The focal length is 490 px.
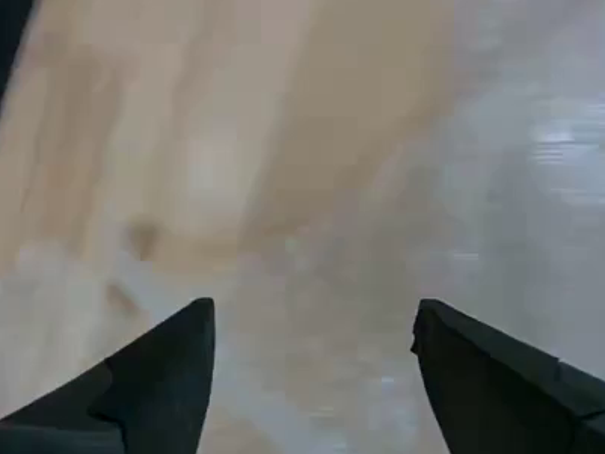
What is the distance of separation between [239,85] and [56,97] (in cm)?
6.5

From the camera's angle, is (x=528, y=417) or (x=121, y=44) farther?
(x=121, y=44)

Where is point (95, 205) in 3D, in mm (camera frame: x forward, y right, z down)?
(173, -74, -8)

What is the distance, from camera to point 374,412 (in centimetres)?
18.1

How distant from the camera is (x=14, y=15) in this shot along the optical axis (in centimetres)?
16.9

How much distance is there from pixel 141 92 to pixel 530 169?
0.142 metres

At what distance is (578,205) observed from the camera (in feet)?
0.592

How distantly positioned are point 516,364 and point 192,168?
130mm

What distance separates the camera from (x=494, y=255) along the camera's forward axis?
0.591ft

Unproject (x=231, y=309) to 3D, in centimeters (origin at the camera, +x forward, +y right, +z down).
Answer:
(17.7, -2.6, 3.0)

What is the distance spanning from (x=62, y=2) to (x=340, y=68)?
100mm

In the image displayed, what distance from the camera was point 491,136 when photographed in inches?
7.01

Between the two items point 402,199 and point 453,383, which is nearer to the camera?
point 453,383

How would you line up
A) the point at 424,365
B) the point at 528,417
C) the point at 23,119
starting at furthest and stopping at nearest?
the point at 23,119, the point at 424,365, the point at 528,417

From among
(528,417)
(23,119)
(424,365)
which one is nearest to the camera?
(528,417)

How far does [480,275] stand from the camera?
180mm

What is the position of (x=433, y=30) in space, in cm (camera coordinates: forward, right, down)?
(17.6, 4.6, -6.9)

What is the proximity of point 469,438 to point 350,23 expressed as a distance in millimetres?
141

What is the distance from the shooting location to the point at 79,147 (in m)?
0.172

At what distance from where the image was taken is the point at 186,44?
17.2 cm

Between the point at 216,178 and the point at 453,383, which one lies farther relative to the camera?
the point at 216,178

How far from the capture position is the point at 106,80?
0.563 ft

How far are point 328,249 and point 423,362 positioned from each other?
0.261 feet
